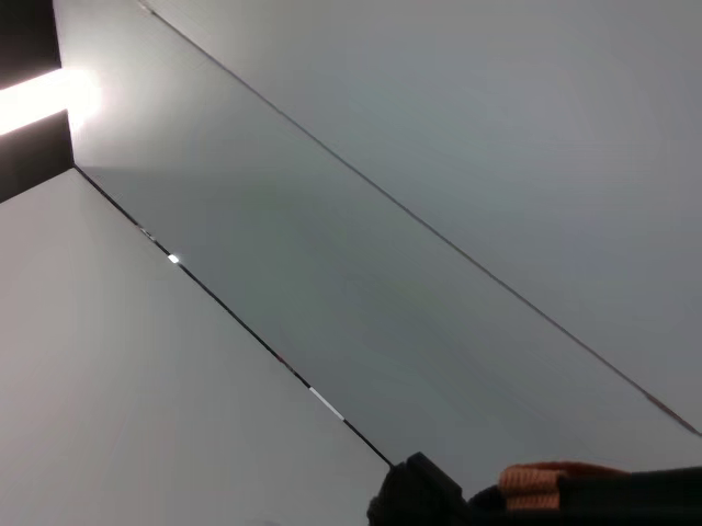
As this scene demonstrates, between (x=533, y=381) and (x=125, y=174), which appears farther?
(x=125, y=174)

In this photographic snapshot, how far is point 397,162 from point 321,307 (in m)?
0.28

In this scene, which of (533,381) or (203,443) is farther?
(203,443)

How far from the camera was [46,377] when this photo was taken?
91.6 cm

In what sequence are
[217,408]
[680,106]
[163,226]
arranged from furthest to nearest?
1. [163,226]
2. [217,408]
3. [680,106]

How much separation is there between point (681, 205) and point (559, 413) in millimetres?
260

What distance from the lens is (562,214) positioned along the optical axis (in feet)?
1.73

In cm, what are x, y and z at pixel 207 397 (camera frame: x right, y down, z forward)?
(-21.2, 18.7, 93.9)

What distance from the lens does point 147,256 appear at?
42.63 inches

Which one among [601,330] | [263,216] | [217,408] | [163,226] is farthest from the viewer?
[163,226]

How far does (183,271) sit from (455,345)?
54.6 centimetres

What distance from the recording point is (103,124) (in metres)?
1.03

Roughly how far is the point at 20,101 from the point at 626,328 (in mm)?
2326

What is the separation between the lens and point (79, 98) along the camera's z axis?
1042 millimetres

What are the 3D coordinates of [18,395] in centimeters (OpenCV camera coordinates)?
(-45.4, 17.4, 89.4)

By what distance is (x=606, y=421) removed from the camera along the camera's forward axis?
603 millimetres

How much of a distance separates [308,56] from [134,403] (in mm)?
542

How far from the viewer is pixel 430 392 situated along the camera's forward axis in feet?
2.54

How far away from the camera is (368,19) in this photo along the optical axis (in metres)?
0.57

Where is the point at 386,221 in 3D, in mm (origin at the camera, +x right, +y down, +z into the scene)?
(29, -44, 681)

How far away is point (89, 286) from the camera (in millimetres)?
1023

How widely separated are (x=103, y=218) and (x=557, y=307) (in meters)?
0.82
